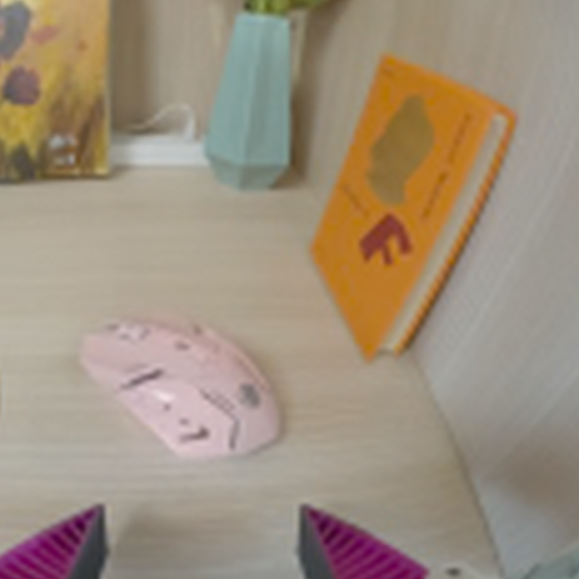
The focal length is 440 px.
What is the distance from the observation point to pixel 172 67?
489 mm

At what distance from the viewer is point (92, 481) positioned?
0.619 ft

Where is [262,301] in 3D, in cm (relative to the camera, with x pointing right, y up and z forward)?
(-2.1, -0.9, 33.4)

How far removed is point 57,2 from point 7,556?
0.484 m

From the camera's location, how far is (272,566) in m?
0.177

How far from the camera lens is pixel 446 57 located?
0.863 ft

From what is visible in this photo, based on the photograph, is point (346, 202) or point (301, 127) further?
point (301, 127)

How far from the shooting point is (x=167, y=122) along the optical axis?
522mm

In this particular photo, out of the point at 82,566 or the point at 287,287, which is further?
the point at 287,287

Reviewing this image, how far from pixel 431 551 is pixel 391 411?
0.319 feet

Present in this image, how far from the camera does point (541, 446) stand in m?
0.191

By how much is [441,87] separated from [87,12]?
35.6cm

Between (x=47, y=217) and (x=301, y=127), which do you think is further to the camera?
(x=301, y=127)

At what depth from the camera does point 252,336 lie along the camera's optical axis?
0.300 meters

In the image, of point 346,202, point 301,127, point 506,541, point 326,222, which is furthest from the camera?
point 301,127

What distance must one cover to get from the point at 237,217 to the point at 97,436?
0.273 metres

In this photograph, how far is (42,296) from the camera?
285 millimetres

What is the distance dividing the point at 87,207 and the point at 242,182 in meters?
0.166

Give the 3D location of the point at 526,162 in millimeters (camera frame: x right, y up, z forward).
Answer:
(137, 74, 210)

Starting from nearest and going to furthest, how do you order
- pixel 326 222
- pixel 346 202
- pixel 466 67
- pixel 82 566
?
pixel 82 566 < pixel 466 67 < pixel 346 202 < pixel 326 222

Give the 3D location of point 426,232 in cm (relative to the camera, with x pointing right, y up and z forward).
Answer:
(8.3, 3.5, 25.1)

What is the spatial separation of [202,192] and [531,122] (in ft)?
1.143

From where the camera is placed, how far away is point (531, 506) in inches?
7.33
